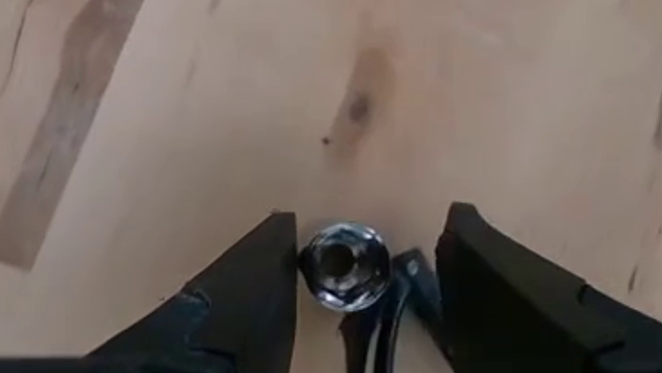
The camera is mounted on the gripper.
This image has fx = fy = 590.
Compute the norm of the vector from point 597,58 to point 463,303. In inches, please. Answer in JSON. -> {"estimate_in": 3.0}
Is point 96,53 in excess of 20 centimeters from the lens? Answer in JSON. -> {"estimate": false}
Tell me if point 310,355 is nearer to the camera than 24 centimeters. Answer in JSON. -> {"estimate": true}
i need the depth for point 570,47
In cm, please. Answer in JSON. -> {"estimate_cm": 13.3}
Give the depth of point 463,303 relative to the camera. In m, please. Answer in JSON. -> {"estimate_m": 0.092}
